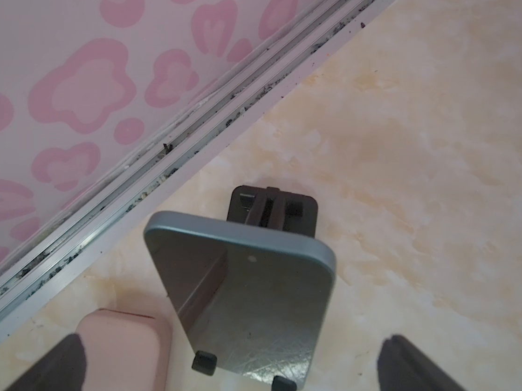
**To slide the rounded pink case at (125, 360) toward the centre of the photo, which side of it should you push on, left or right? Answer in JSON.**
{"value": "left"}

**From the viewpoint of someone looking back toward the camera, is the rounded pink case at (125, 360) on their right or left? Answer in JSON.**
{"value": "right"}

